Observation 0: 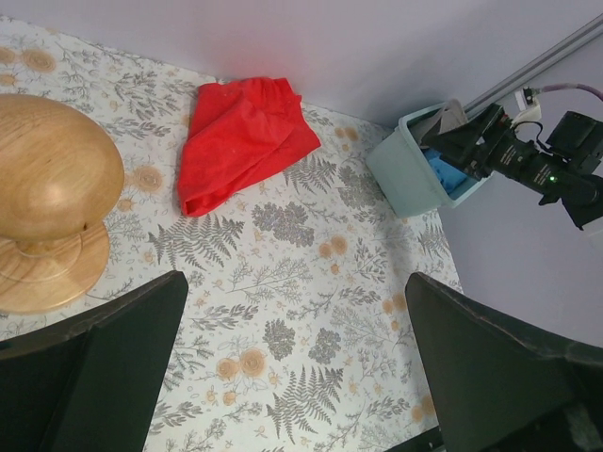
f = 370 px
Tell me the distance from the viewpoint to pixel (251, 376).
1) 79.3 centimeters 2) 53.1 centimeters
2) 53.1 centimeters

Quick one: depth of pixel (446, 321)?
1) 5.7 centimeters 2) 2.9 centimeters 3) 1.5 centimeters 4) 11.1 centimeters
4) 11.1 centimeters

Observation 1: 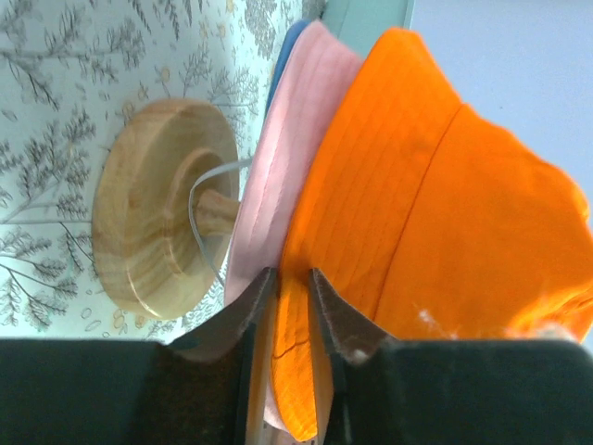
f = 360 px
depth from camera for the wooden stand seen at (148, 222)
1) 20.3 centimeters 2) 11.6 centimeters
1) 20.3 centimeters

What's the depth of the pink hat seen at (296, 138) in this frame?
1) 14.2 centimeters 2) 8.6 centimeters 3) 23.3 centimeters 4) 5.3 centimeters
1) 14.2 centimeters

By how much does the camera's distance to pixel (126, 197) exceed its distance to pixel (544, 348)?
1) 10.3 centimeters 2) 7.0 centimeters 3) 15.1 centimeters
3) 15.1 centimeters

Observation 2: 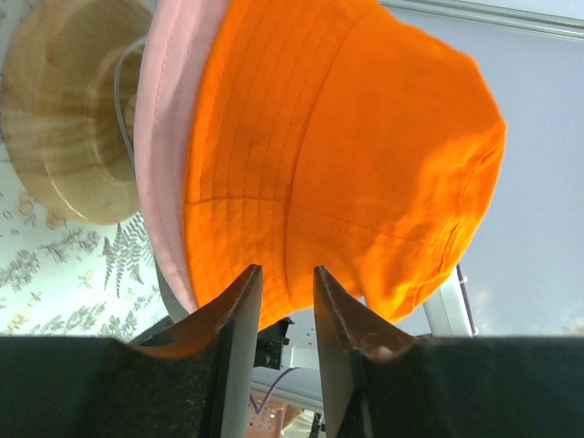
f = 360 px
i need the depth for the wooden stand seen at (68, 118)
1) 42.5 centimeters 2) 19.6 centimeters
2) 19.6 centimeters

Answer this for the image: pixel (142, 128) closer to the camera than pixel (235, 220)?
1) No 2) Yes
2) Yes

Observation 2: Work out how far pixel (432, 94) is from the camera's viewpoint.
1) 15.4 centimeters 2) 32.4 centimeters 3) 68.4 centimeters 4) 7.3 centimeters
1) 15.4 centimeters

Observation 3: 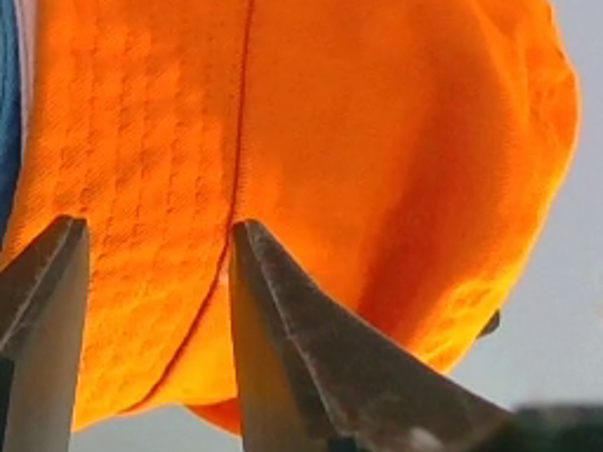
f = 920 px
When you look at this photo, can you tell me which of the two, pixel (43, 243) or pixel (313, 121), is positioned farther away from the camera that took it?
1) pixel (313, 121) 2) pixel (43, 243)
1) pixel (313, 121)

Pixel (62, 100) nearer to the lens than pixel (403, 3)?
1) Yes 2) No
1) Yes

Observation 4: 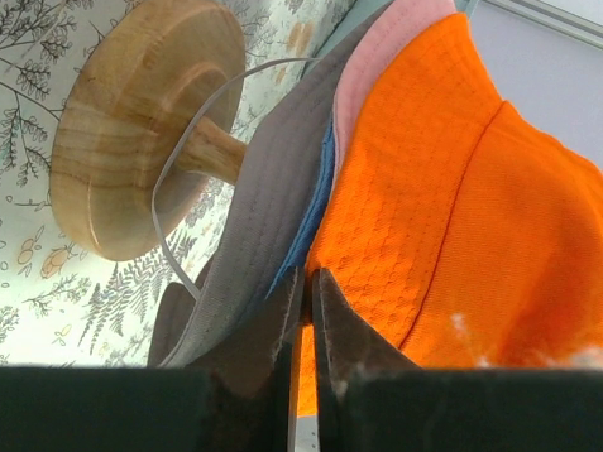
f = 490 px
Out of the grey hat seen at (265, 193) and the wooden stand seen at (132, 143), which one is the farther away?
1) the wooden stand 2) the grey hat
1) the wooden stand

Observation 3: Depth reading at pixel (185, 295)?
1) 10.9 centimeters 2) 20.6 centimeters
2) 20.6 centimeters

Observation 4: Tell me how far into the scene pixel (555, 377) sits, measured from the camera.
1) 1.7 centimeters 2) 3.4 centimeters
2) 3.4 centimeters

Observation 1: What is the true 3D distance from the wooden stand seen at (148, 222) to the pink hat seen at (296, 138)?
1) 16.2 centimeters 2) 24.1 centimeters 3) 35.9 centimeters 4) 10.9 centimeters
4) 10.9 centimeters

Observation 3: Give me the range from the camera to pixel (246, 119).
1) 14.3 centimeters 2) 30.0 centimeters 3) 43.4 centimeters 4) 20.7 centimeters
4) 20.7 centimeters

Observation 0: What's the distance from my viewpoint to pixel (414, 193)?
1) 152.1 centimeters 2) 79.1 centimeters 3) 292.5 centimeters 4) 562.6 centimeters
2) 79.1 centimeters

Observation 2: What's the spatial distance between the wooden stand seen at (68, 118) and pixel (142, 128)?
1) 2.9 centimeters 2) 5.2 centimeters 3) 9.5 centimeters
3) 9.5 centimeters

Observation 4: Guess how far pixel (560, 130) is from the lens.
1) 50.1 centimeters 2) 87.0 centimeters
2) 87.0 centimeters

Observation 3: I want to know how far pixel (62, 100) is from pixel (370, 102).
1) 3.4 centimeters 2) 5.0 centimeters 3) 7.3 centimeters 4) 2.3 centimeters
3) 7.3 centimeters

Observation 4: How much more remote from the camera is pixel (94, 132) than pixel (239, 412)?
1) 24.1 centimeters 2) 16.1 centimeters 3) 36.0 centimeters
2) 16.1 centimeters

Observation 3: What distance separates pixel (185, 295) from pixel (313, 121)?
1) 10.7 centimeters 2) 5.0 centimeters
2) 5.0 centimeters

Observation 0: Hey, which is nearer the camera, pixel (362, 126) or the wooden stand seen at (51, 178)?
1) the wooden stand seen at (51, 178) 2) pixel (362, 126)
1) the wooden stand seen at (51, 178)

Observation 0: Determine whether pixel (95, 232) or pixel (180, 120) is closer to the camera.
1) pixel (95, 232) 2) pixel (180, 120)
1) pixel (95, 232)

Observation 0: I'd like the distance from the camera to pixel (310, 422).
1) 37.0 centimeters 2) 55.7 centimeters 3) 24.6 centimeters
2) 55.7 centimeters

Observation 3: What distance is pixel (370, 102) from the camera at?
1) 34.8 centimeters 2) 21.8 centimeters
2) 21.8 centimeters

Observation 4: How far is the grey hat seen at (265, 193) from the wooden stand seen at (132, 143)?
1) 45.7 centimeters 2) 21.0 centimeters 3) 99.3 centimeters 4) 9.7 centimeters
4) 9.7 centimeters

